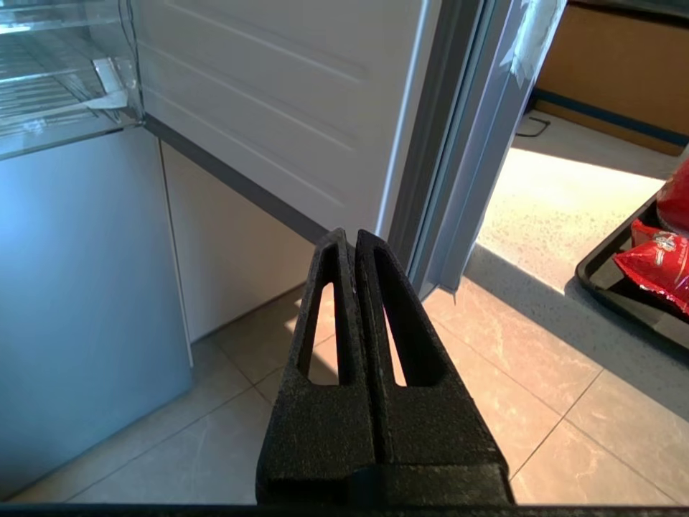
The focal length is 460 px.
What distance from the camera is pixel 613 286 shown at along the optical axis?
395 millimetres

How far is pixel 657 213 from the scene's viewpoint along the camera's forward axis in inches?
19.98

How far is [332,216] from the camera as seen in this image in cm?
46.7

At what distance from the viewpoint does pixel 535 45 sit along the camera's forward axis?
35.1cm

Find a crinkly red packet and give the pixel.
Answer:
(684, 276)

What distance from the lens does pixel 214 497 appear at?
3.367 feet

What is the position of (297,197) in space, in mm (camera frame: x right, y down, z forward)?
(-50, -65, 492)

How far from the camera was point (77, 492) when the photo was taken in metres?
0.985

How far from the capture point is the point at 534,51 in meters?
0.354

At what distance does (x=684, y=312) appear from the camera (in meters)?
0.370

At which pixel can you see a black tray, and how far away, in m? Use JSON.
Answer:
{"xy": [639, 308], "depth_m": 0.370}

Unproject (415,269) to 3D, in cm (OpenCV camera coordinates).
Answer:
(6.5, 1.0, 43.5)
